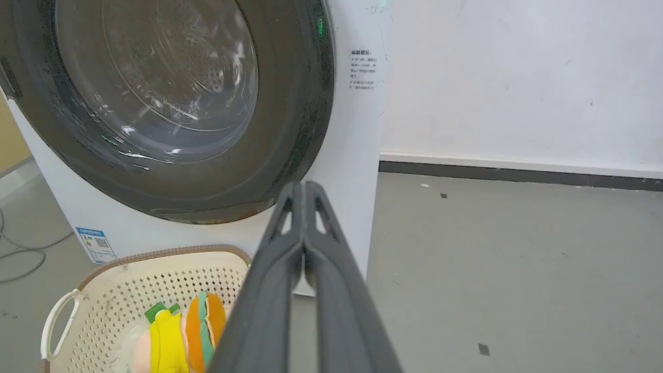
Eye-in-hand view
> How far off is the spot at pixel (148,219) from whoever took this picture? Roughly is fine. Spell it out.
Twenty-three inches.
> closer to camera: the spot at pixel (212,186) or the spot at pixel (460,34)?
The spot at pixel (212,186).
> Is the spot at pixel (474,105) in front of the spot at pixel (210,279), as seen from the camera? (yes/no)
No.
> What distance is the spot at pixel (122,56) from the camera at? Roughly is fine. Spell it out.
Eighteen inches.
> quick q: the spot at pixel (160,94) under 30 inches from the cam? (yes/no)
Yes.
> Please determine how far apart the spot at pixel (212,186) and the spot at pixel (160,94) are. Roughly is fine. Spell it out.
Seven inches.
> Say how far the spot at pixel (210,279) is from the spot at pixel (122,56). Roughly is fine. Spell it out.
Sixteen inches.
